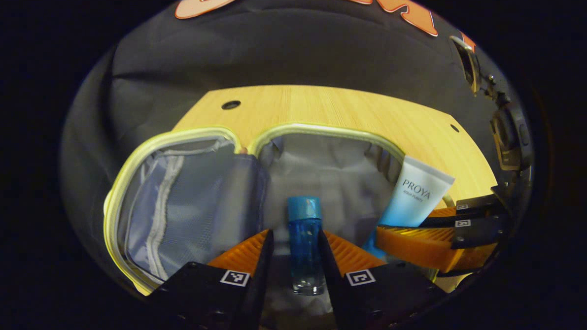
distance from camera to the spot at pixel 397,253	4 in
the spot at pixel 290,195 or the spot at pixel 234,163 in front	the spot at pixel 234,163
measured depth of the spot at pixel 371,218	7 in
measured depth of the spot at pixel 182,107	19 in
